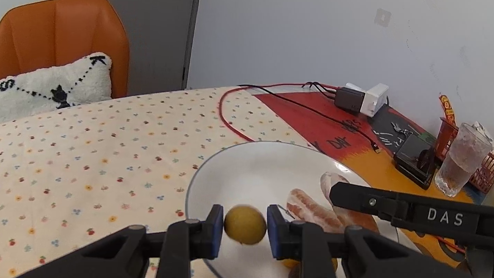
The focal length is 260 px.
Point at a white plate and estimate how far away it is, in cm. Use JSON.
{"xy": [194, 188], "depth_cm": 22.0}
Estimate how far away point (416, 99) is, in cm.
65.3
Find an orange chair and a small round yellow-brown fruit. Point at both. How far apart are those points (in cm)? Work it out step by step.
Orange chair: pixel (56, 36), depth ≈ 57.2 cm
Small round yellow-brown fruit: pixel (244, 231), depth ≈ 13.7 cm
Difference in the image plane ≈ 70.5 cm
Depth difference = 57.2 − 13.7 = 43.5 cm
Total distance = √(difference in the image plane² + depth difference²) = √(70.5² + 43.5²) = 82.8 cm
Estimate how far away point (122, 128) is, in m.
0.331
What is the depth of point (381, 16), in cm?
67.4
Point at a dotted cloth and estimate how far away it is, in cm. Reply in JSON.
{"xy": [95, 160], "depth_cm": 26.6}
